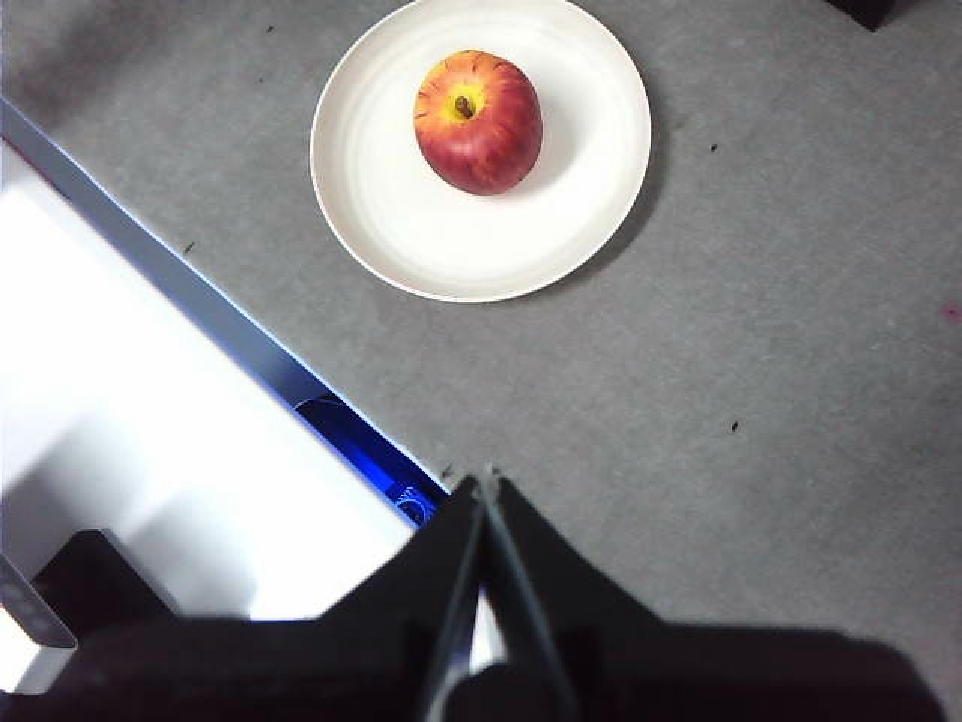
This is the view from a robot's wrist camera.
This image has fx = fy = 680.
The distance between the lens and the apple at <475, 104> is 36.0 cm.
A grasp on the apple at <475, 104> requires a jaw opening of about 7.4 cm.
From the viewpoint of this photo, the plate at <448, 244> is 40.7 cm away.
